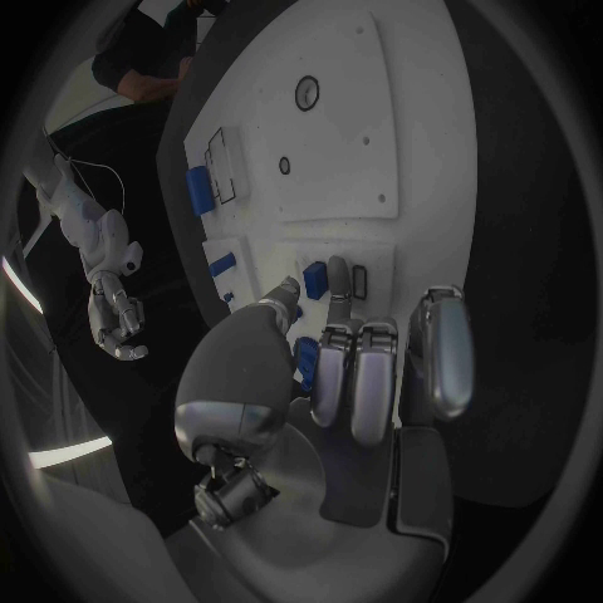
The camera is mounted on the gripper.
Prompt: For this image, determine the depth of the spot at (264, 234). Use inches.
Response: It's roughly 7.6 inches from the lens.

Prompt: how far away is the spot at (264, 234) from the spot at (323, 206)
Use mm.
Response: Straight line: 93 millimeters.

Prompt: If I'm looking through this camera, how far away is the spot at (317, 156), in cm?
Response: Estimated at 10.7 centimeters.

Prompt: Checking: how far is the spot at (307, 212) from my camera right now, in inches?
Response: 5.3 inches from the camera.

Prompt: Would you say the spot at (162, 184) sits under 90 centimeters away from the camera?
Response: Yes

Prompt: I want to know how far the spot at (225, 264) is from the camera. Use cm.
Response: Close to 22.4 centimeters.

